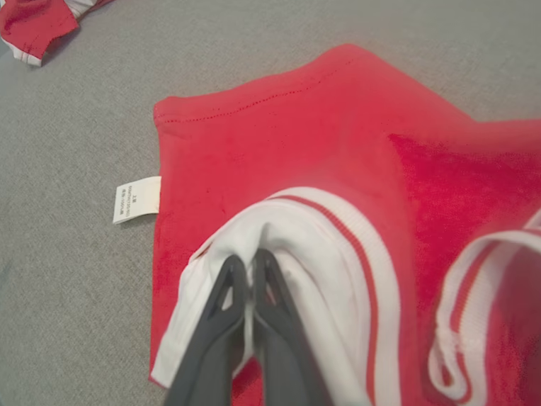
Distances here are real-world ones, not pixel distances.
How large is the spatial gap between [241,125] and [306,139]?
0.143 feet

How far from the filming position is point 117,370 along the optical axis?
0.168 meters

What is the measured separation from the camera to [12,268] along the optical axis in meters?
0.225

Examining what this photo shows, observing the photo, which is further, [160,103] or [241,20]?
[241,20]

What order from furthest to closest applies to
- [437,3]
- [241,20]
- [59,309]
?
[241,20]
[437,3]
[59,309]

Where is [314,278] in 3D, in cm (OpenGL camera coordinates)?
(1.2, -2.1, -9.7)

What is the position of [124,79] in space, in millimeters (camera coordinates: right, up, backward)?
(-117, 99, -281)

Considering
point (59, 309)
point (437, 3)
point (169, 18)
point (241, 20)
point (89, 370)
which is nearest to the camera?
point (89, 370)

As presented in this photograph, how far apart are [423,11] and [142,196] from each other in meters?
0.215

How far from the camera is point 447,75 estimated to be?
0.206m

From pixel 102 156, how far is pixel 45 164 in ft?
0.183

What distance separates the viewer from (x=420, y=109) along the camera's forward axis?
18.1 centimetres

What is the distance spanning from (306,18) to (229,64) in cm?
6.6

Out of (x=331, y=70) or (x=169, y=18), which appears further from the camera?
(x=169, y=18)

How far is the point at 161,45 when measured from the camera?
0.963ft

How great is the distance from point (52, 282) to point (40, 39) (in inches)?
10.09

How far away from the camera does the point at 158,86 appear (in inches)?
10.43

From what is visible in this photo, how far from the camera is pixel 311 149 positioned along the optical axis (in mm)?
192

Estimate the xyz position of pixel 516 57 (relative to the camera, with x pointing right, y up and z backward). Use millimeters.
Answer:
(134, 80, -204)

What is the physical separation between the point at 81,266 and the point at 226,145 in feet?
0.380

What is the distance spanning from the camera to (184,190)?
200 millimetres

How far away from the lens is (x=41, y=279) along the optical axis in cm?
21.1

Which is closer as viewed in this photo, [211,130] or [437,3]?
[211,130]
